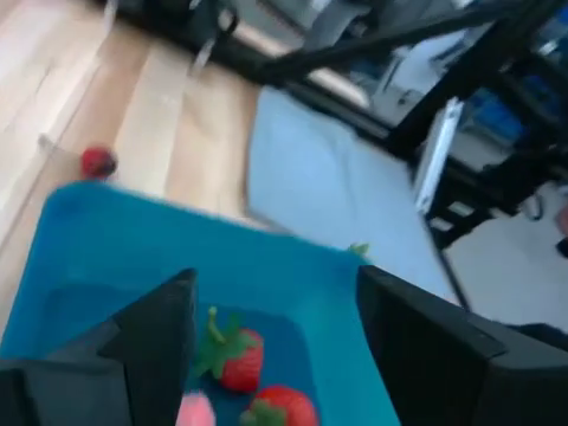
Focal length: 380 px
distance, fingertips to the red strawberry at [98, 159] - 18.6 cm
